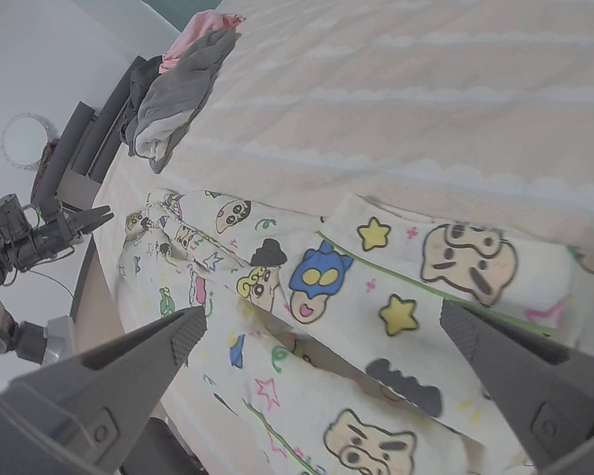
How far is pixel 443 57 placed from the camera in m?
0.165

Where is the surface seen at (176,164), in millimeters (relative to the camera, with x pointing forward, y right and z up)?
(441, -233, 130)

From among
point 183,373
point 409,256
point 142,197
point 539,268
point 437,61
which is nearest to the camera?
point 539,268

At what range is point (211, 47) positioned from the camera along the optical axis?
1.543 ft

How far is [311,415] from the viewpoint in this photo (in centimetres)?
12.7

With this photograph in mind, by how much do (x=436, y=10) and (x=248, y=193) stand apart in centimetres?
29.7

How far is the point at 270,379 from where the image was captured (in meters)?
0.154

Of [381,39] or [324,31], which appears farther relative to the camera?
[324,31]

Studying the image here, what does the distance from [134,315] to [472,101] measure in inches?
20.57

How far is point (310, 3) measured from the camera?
0.348 m

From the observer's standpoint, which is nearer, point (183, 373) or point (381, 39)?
point (381, 39)

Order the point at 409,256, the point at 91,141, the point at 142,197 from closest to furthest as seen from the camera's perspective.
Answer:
the point at 409,256 < the point at 142,197 < the point at 91,141

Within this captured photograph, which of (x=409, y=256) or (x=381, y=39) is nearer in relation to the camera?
(x=409, y=256)

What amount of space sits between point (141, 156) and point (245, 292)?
43.9 cm

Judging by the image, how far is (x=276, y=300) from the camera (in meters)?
0.180

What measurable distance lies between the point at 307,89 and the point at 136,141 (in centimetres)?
38.5

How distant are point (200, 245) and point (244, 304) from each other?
103mm

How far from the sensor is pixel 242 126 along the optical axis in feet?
1.070

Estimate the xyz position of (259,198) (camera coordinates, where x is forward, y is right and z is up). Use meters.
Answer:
(0.261, -0.040, 0.040)

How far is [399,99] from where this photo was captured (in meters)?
0.186

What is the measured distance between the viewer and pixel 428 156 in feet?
0.526

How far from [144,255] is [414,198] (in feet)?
1.212

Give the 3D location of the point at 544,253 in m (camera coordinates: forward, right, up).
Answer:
(0.085, 0.113, -0.014)
